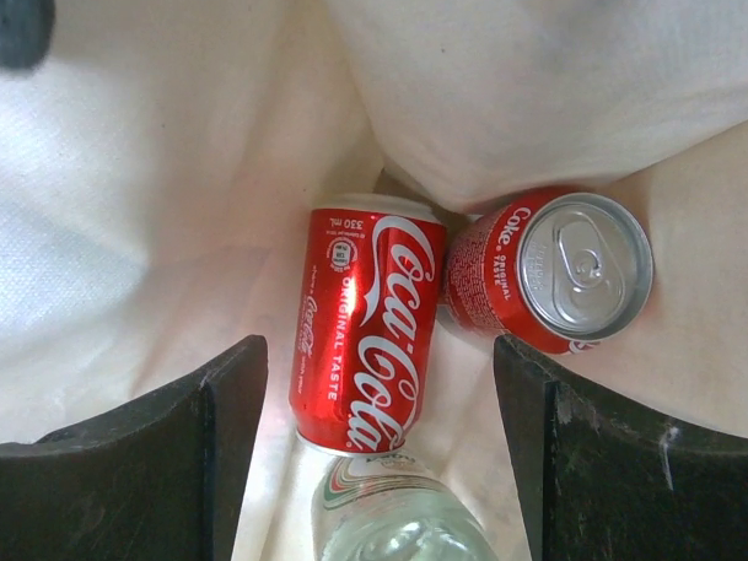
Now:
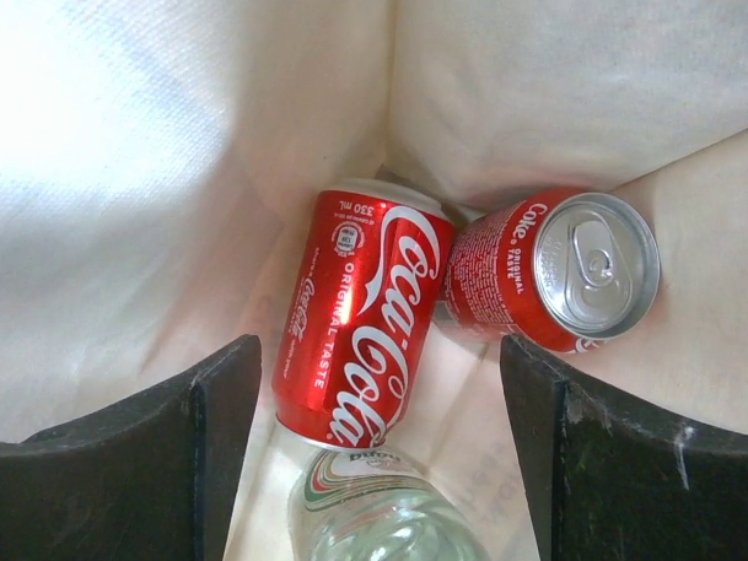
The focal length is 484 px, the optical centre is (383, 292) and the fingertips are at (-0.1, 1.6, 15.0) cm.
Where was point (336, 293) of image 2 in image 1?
[338, 307]
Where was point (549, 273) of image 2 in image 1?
[535, 277]
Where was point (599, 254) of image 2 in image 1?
[587, 255]
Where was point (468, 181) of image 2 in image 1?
[456, 186]
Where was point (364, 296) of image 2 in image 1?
[364, 307]
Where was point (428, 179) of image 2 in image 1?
[420, 187]
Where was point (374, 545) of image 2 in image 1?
[383, 539]
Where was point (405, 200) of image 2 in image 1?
[394, 210]
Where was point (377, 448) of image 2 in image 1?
[396, 451]
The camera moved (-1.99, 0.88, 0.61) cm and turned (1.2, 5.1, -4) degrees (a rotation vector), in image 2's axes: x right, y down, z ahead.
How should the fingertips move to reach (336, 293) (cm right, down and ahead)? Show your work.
Same point in image 1: (338, 307)
Lens distortion: small
With the camera's turn undone = (338, 307) rotated by (-1.2, -5.1, 4) degrees = (293, 313)
Disparity in x = 293 - 336 = -43 px
Pixels from centre = 293 - 383 = -90 px
Depth = (focal length * move right - pixels from centre * move ahead) / disparity = (484 * (-1.99) - (-90) * 0.61) / (-43) = (-963.16 - (-54.9)) / (-43) = -908.26 / (-43) = 21.1 cm
Right of the camera = (x - centre x) * depth / focal length = (336 - 383) * 21.1 / 484 = -2.0 cm
Down from the camera = (y - centre y) * depth / focal length = (293 - 292) * 21.1 / 484 = 0.0 cm
From the fingertips = (right, down, depth) - fingertips = (-2.0, 0.0, 21.1) - (-0.1, 1.6, 15.0) = (-1.9, -1.6, 6.1) cm
Between the fingers? no
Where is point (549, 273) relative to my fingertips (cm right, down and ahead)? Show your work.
Same point in image 1: (535, 277)
Lens distortion: small
With the camera's turn undone = (535, 277) rotated by (-1.2, -5.1, 4) degrees = (489, 296)
Disparity in x = 489 - 549 = -60 px
Pixels from centre = 489 - 383 = 106 px
Depth = (focal length * move right - pixels from centre * move ahead) / disparity = (484 * (-1.99) - 106 * 0.61) / (-60) = (-963.16 - 64.66) / (-60) = -1027.82 / (-60) = 17.1 cm
Right of the camera = (x - centre x) * depth / focal length = (549 - 383) * 17.1 / 484 = 5.9 cm
Down from the camera = (y - centre y) * depth / focal length = (273 - 292) * 17.1 / 484 = -0.7 cm
From the fingertips = (right, down, depth) - fingertips = (5.9, -0.7, 17.1) - (-0.1, 1.6, 15.0) = (6.0, -2.3, 2.1) cm
Between the fingers? no
